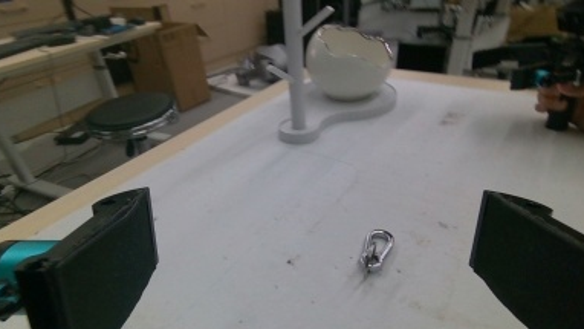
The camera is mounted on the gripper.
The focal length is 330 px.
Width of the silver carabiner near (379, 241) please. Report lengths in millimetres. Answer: approx. 20 mm
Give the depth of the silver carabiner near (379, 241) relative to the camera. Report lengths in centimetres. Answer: approx. 29.2 cm
